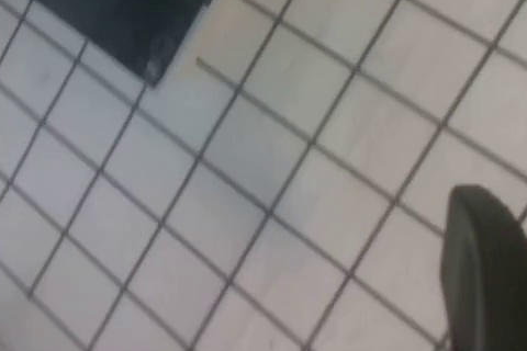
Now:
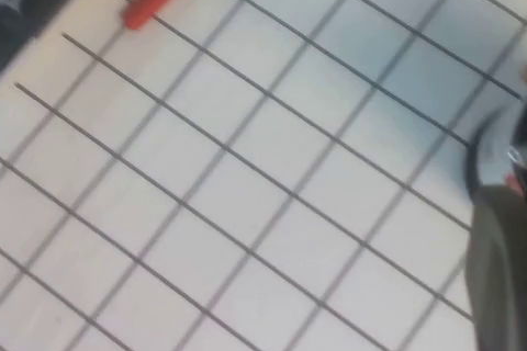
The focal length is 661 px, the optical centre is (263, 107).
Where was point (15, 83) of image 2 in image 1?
[197, 60]
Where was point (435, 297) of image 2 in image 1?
out of view
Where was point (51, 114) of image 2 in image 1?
[234, 93]
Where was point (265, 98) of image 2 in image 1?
[489, 52]
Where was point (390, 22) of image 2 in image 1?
out of view
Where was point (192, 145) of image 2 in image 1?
[400, 122]
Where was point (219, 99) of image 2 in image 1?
[429, 62]
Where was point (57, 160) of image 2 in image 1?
[248, 146]
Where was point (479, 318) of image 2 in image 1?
on the gripper
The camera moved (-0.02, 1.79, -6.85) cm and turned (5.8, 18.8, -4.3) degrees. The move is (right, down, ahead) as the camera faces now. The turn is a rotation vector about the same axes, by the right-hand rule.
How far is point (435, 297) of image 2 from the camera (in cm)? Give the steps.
Match in image 1: out of view, so can't triangulate
Depth ≈ 35.8 cm
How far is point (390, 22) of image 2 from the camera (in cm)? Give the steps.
Match in image 1: out of view, so can't triangulate
Depth ≈ 39.1 cm
